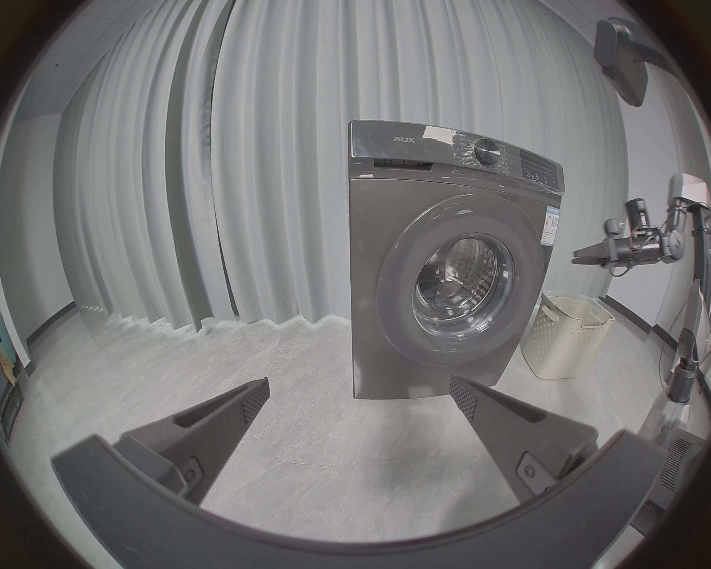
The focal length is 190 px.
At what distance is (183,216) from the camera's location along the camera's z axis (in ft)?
2.570

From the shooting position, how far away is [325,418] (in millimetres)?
601

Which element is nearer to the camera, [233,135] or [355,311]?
[355,311]

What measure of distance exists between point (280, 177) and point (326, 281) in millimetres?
627

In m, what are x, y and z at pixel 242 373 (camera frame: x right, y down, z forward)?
(-0.514, 0.413, 0.767)

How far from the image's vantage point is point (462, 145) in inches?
12.63

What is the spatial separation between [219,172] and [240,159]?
12.4 centimetres

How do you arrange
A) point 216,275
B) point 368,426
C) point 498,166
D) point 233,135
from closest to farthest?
1. point 498,166
2. point 368,426
3. point 233,135
4. point 216,275

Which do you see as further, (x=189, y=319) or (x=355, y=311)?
(x=189, y=319)

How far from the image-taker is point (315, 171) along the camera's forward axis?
87.4 centimetres

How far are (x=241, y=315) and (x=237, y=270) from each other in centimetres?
29.7

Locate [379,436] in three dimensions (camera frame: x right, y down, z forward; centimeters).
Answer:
(8.5, 50.8, 53.7)

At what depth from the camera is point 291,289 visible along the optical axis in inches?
44.90

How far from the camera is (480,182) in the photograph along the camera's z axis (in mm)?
347

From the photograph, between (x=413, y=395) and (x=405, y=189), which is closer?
(x=405, y=189)

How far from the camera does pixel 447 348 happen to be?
543 millimetres

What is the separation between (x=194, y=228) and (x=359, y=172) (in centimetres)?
103.5

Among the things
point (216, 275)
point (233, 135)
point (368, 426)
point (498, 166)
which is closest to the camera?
point (498, 166)

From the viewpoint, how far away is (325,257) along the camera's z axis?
3.419ft

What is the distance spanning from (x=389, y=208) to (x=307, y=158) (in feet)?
2.270

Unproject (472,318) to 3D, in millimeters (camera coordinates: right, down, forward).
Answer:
(384, 111, 555)

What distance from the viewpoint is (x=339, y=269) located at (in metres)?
1.055

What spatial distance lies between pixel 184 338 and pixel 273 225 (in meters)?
0.914
